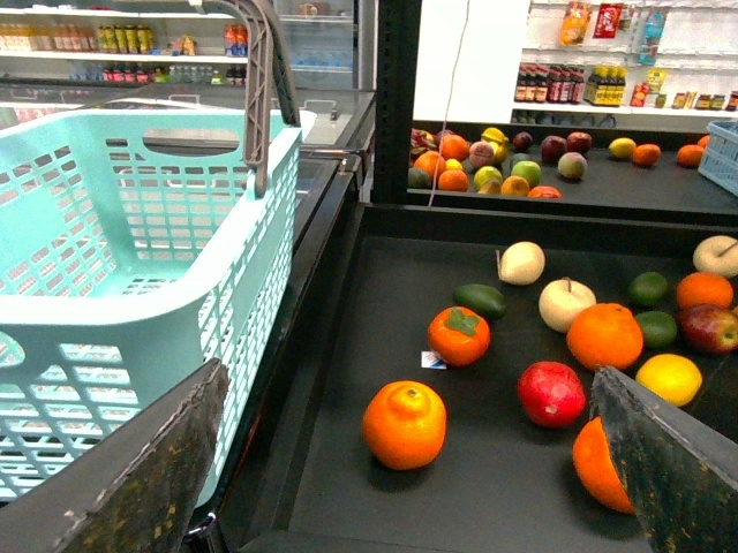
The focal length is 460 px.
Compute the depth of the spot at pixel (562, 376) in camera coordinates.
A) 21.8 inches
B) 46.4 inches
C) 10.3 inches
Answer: A) 21.8 inches
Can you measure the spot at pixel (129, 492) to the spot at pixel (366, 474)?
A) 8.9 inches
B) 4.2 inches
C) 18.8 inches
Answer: C) 18.8 inches
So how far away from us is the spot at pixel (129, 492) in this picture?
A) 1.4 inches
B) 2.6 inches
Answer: B) 2.6 inches
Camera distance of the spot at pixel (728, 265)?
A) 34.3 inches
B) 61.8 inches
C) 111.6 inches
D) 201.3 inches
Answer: A) 34.3 inches
